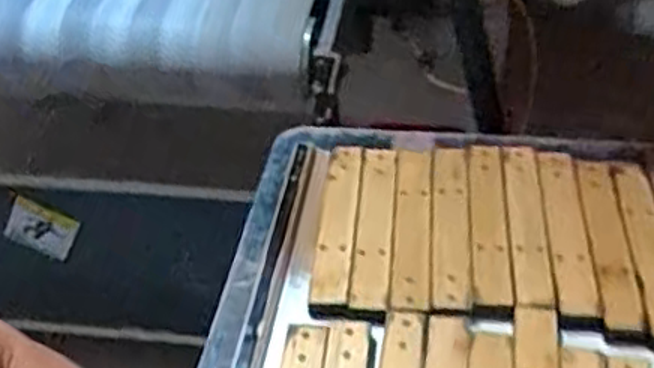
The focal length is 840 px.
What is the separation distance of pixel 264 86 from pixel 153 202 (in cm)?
44.7

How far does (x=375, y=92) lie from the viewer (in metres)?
1.585

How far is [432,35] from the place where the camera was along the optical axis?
4.735ft

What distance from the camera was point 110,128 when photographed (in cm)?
147.4

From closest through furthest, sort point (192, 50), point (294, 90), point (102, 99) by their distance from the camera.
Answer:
point (294, 90) < point (192, 50) < point (102, 99)

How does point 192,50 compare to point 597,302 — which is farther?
point 192,50

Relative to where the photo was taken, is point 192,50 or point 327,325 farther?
point 192,50

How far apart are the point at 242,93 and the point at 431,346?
72.5 cm

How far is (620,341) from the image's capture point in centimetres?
57.3

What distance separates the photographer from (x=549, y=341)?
565 millimetres

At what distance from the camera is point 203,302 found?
161.9 cm

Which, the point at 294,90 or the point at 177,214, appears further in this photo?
the point at 177,214

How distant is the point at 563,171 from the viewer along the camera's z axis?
71.3 cm

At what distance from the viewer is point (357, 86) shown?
160.1cm

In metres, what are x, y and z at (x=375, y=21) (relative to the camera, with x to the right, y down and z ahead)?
(0.088, -0.293, 1.536)

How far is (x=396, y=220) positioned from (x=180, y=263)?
957mm

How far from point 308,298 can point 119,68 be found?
2.835 ft

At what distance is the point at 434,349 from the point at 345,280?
96 millimetres

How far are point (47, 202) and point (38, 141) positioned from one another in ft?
0.435

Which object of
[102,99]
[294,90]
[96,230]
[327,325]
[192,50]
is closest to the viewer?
[327,325]

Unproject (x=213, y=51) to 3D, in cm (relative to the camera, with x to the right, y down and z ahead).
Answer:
(-16.7, -19.5, 125.3)

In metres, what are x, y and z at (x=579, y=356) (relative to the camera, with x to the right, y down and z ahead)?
(0.169, 0.115, 0.554)

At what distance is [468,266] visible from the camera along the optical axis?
2.096 feet
